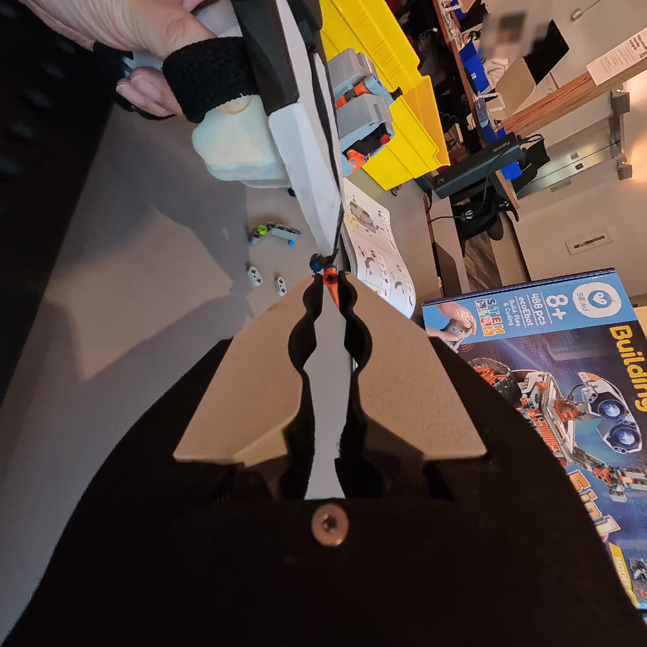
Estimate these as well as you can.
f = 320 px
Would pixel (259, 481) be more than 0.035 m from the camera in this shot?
Yes.
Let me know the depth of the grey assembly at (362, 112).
Looks like 22.8 cm.
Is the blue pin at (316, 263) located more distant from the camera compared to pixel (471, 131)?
No.
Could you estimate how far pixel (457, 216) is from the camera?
259.1 cm from the camera.
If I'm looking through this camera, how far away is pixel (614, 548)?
The depth is 29.3 cm.
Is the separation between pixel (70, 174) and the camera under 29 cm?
Yes.
